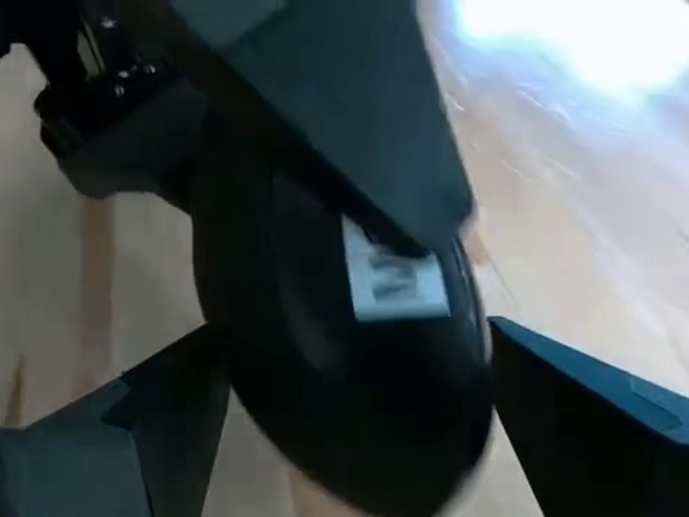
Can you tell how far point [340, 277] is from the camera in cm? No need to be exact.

7

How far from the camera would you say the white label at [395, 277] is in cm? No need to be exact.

7

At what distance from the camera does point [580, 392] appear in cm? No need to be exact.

7

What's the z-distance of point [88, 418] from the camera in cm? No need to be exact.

6

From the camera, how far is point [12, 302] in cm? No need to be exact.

14

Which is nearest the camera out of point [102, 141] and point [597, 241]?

point [102, 141]

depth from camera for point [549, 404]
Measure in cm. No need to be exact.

8

